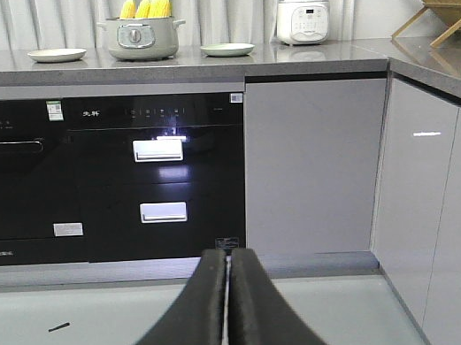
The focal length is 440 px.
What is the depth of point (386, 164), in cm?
148.1
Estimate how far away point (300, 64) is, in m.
1.40
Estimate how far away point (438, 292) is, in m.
1.15
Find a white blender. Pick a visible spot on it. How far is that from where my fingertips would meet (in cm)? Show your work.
Where the fingertips would meet: pixel (228, 282), depth ~ 12.0 cm
White blender: pixel (303, 13), depth ~ 174.6 cm
Ahead = object depth - fingertip depth = 174.6 - 12.0 = 162.6 cm
Right of the fingertips ~ 29.8 cm
Down from the fingertips ~ -66.4 cm
Straight-line distance = sqrt(ahead**2 + right**2 + down**2) = sqrt(162.6**2 + 29.8**2 + (-66.4)**2) = 178.1 cm
